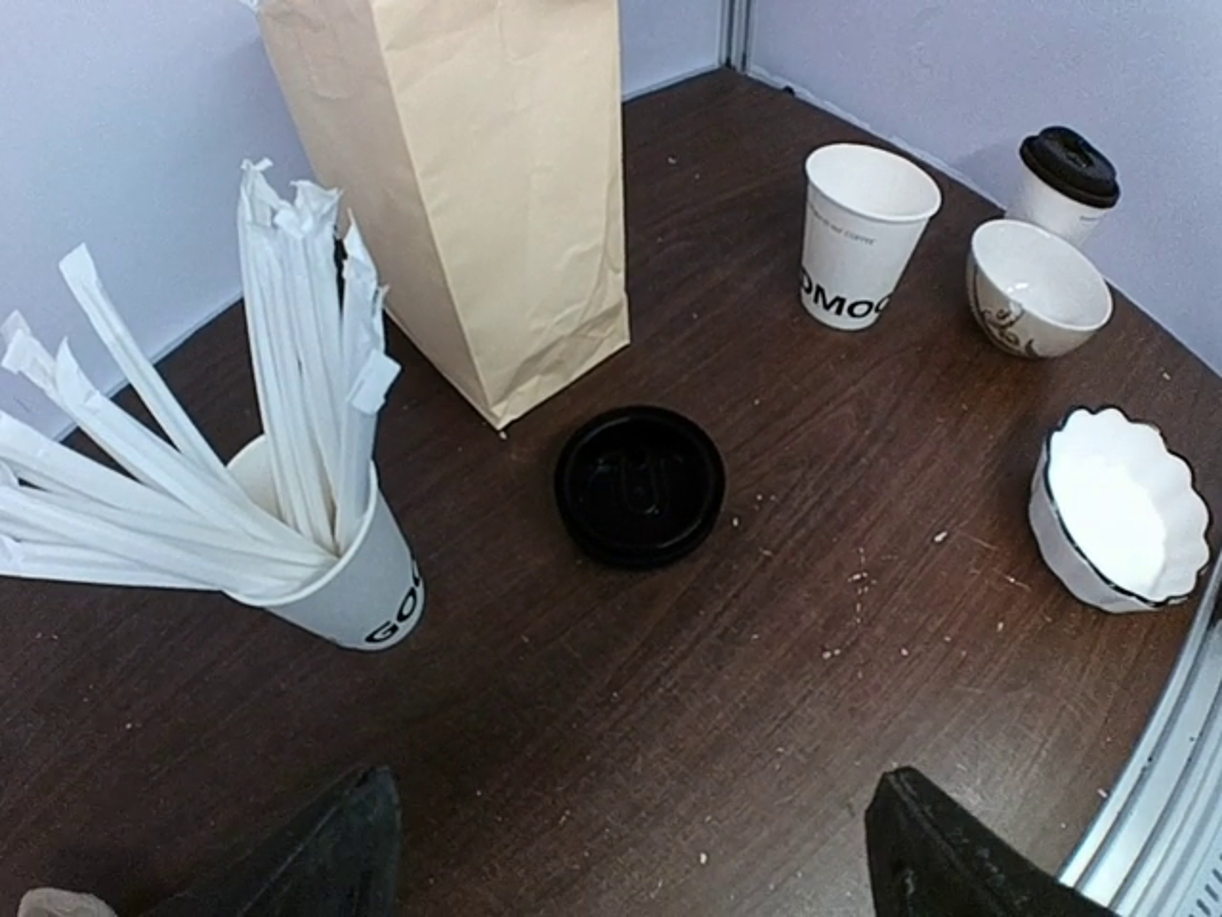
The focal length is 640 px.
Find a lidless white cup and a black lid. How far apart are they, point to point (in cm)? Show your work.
Lidless white cup: at (850, 230), depth ≈ 35.3 cm
Black lid: at (638, 472), depth ≈ 35.5 cm
Gap across the image ≈ 19.5 cm
Depth gap = 35.5 - 35.3 = 0.2 cm
Straight-line distance = sqrt(gap across the image^2 + depth gap^2) = sqrt(19.5^2 + 0.2^2) = 19.5 cm
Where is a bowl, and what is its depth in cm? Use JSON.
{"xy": [1117, 511], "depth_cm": 33.9}
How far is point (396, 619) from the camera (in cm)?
30.5
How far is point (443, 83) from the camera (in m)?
0.212
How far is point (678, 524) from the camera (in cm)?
33.3
